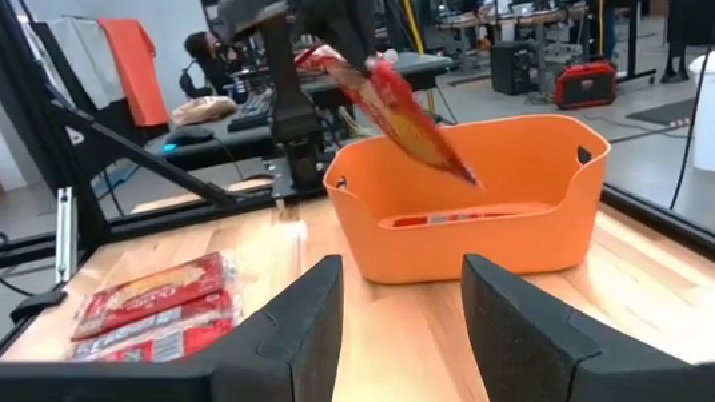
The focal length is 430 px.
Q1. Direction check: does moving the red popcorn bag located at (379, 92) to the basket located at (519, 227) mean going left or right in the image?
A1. Right.

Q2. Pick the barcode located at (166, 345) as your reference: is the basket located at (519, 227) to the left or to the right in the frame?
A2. Right.

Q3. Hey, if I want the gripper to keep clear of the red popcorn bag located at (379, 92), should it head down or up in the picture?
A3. Down.

